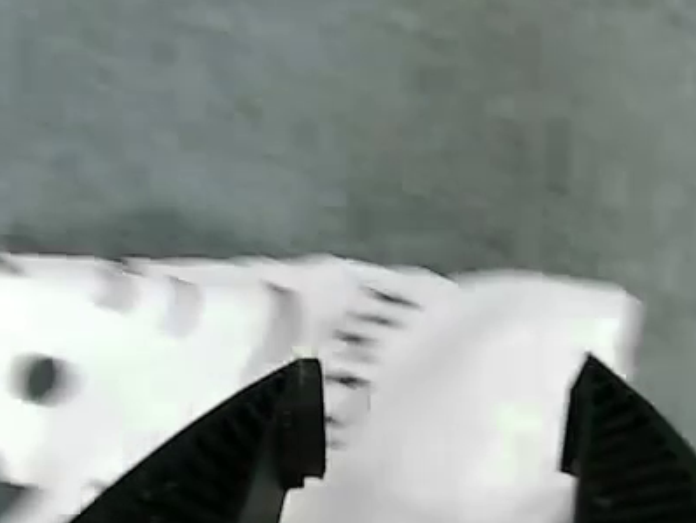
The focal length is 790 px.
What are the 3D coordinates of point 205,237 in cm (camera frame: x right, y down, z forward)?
(-3.7, -0.6, 20.5)

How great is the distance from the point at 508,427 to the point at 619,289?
0.200ft

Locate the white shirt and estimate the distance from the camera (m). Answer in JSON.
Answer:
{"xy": [462, 420], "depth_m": 0.206}

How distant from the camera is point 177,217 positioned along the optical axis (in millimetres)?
203

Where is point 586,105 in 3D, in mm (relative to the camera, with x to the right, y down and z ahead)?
(71, -46, 237)

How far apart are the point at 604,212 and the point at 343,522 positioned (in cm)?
11.7

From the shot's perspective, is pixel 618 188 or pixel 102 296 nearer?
pixel 102 296

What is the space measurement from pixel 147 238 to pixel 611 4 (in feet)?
0.507

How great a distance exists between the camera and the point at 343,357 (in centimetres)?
20.3

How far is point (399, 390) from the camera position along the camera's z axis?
20.5cm

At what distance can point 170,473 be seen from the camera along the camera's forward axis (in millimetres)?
102

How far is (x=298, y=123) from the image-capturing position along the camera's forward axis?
21.3cm

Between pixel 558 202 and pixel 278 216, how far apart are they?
0.084 m

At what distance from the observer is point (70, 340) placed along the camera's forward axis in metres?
0.189

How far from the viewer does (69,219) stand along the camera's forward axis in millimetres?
196

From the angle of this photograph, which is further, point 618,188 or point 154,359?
point 618,188

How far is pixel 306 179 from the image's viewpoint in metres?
0.213
